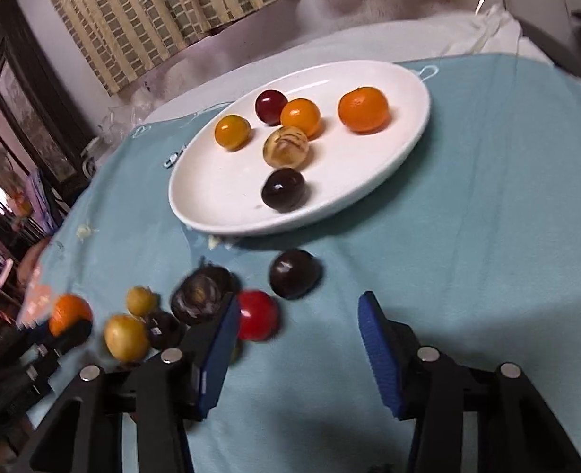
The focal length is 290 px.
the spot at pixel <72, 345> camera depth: 0.157 m
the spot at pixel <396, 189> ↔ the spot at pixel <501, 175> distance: 0.074 m
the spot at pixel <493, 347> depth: 0.102 m
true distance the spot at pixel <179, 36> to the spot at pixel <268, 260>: 0.998 m
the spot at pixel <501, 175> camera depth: 0.143 m
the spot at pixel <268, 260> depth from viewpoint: 0.199 m
